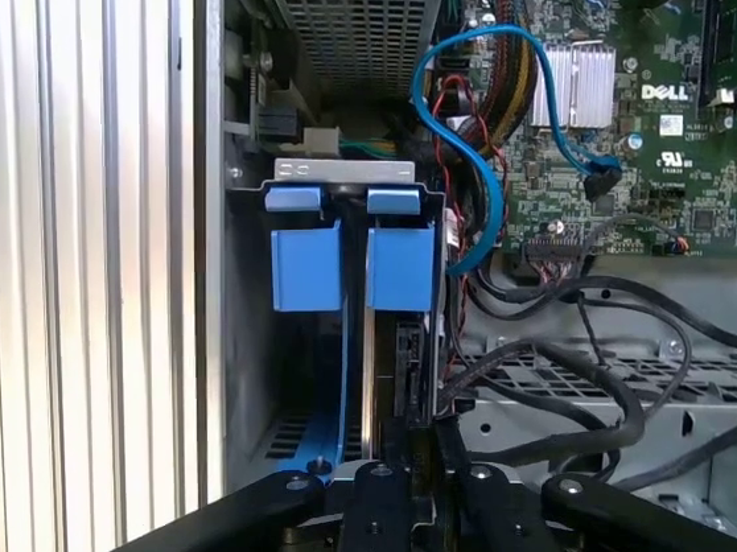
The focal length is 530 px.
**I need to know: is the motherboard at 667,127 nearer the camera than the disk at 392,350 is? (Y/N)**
N

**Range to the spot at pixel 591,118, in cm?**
28.9 centimetres

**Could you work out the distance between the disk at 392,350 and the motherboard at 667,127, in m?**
0.229 metres

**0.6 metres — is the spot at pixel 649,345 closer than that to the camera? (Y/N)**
Y

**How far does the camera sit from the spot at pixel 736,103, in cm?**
27.7 centimetres

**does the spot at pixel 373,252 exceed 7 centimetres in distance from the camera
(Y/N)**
Y

